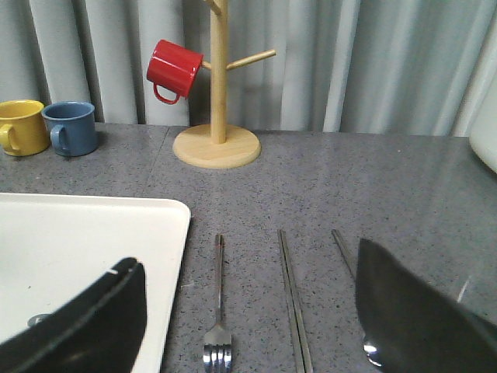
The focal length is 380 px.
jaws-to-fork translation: 0.031 m to the left, then 0.186 m down, then 0.175 m forward
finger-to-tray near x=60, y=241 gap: 0.392 m
